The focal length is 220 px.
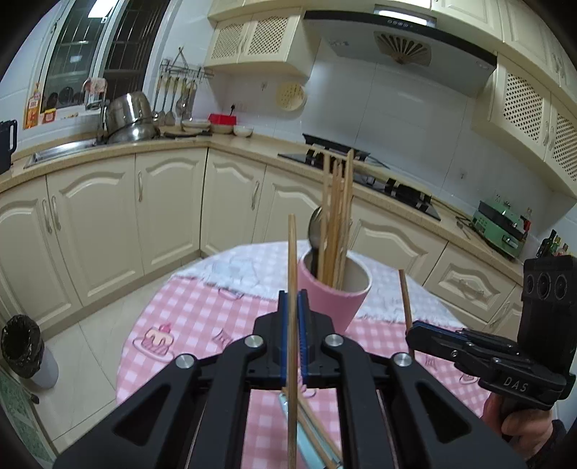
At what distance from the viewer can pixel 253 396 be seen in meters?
0.18

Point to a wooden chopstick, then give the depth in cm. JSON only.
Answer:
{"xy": [292, 245], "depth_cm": 14.8}

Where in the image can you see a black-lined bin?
[22,346]

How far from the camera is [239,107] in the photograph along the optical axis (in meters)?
1.53

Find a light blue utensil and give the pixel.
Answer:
(307, 443)

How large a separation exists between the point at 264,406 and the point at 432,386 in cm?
18.9

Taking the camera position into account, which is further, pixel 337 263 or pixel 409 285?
pixel 409 285

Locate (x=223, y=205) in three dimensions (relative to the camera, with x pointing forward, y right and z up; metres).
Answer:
(1.156, -0.367, 0.196)

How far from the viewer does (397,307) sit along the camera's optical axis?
0.36 metres

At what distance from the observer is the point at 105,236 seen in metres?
0.74

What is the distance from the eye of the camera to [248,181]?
102.1 cm

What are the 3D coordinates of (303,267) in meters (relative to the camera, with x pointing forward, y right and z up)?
(0.216, 0.012, -0.025)

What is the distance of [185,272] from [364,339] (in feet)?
0.93

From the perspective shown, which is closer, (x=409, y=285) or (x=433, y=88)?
(x=409, y=285)

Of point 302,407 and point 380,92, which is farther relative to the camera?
point 380,92

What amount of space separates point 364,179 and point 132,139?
1.10 meters

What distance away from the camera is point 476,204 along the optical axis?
38.16 inches

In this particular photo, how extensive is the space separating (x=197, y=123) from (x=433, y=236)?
155.3cm

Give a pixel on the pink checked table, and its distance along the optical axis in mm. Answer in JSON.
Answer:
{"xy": [187, 318], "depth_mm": 248}

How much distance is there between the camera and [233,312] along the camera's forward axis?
0.914 ft

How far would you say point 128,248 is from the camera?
2.903ft
